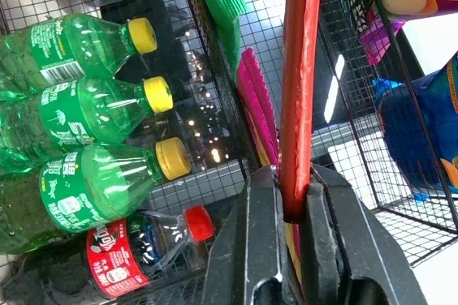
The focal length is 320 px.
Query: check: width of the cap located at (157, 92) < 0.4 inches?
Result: no
